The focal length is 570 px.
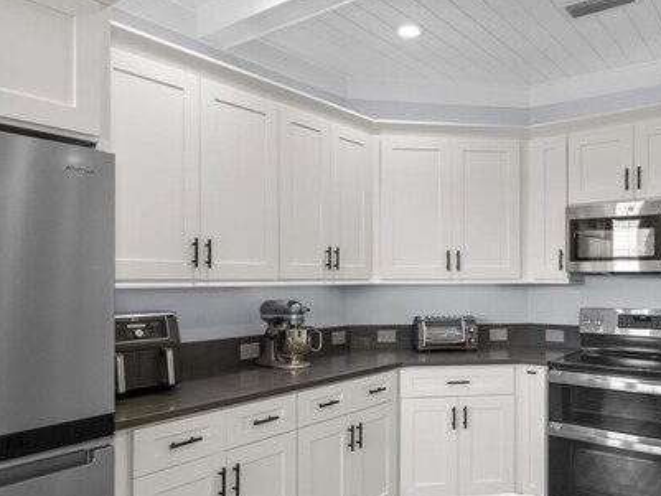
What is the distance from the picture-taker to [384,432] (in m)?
3.17

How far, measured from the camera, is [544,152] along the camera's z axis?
367 centimetres

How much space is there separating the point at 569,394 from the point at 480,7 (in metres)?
2.17

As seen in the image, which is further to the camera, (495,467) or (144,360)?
(495,467)

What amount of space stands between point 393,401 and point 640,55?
8.58ft

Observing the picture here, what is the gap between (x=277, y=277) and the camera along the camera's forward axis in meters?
2.98

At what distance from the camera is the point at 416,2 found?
2.87 metres

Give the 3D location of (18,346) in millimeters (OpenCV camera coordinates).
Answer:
(-888, 289, 1725)

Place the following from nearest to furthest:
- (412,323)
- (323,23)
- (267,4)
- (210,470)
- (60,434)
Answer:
(60,434), (210,470), (267,4), (323,23), (412,323)

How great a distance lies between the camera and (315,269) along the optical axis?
3222 mm

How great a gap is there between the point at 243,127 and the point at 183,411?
54.7 inches

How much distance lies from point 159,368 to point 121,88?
1.15 meters

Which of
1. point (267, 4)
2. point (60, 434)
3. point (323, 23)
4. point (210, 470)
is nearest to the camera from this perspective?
point (60, 434)

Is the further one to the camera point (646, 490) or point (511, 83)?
point (511, 83)

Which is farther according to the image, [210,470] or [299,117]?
[299,117]

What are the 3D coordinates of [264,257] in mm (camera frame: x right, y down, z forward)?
(-324, 54, 2917)

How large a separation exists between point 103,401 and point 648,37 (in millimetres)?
3324

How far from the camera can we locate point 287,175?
309 centimetres

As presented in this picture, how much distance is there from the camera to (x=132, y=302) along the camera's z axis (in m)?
2.76

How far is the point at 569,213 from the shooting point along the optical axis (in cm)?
350

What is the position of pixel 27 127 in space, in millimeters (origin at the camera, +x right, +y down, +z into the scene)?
(-920, -364, 1873)

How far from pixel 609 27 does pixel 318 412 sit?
2598mm

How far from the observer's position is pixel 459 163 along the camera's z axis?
12.2ft
